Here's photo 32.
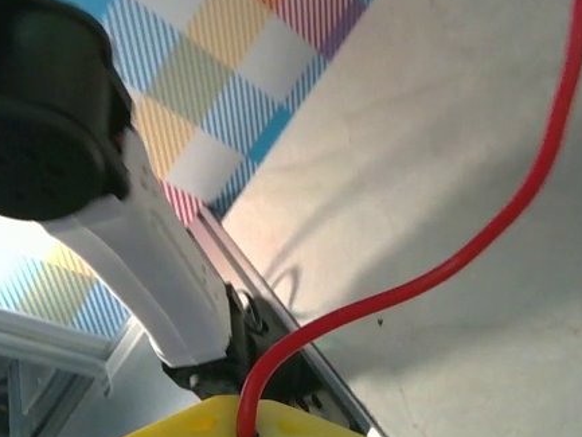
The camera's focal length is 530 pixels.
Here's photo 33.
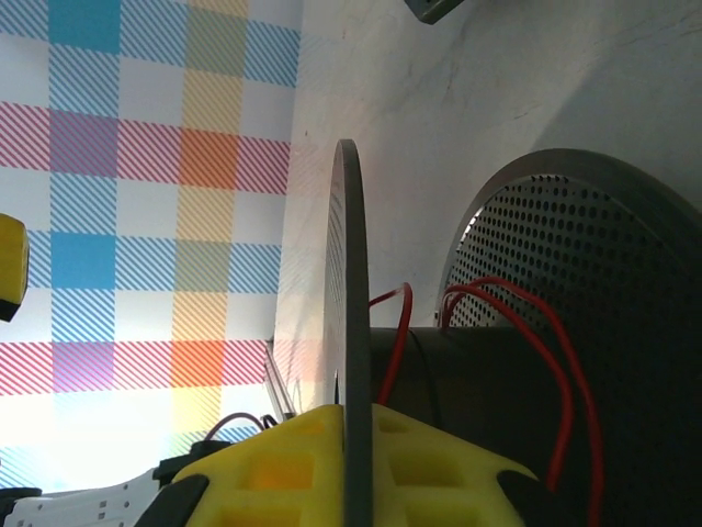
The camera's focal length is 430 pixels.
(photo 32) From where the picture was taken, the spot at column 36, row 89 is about 20.2 cm away.
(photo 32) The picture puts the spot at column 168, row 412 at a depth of 62.9 cm.
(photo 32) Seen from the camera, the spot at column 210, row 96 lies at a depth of 69.0 cm.
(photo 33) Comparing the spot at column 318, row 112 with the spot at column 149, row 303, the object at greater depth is the spot at column 149, row 303.
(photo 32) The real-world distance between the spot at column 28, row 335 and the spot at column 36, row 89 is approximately 60.1 cm.
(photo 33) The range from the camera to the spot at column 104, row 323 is 68.7 cm.
